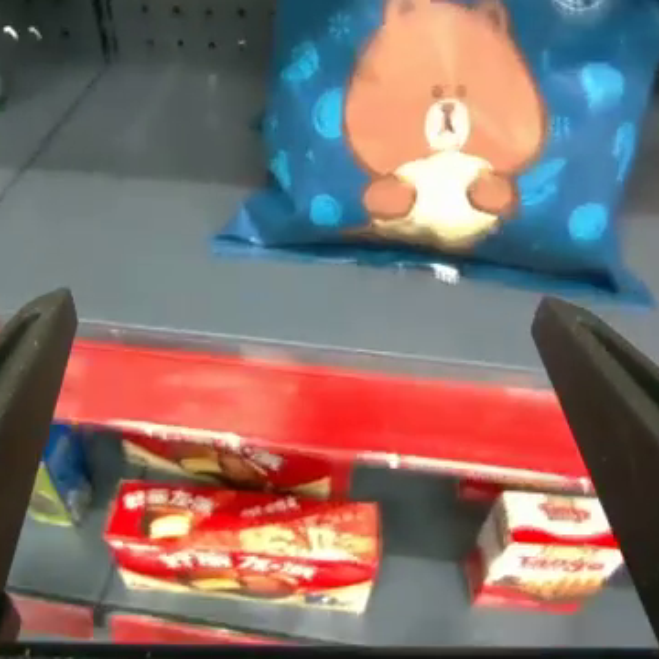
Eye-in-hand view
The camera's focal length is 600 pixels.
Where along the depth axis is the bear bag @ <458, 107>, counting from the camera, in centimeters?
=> 23.4 cm
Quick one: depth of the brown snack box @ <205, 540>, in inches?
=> 20.2 in
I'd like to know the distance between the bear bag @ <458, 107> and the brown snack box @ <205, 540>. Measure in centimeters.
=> 40.9 cm
